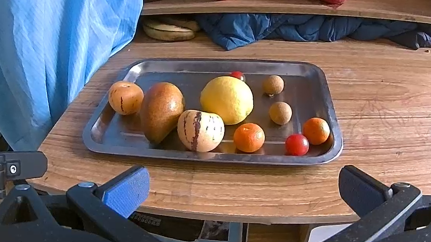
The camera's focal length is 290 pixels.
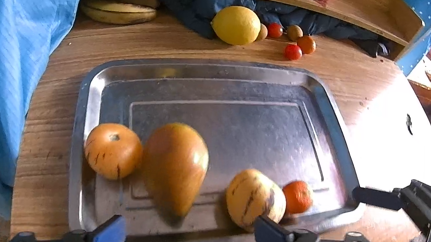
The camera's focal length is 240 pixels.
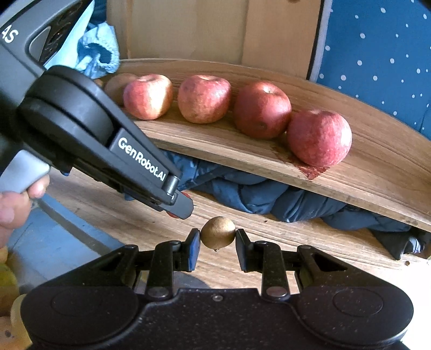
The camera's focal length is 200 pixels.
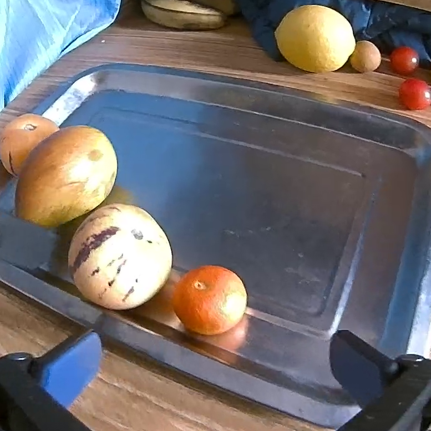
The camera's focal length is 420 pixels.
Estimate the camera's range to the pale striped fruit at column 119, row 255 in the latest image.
17.7 cm

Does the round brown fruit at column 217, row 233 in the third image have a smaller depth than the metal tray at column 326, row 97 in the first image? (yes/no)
yes

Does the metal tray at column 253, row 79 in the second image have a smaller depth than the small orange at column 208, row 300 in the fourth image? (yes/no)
no

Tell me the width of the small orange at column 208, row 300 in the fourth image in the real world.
3.3 cm

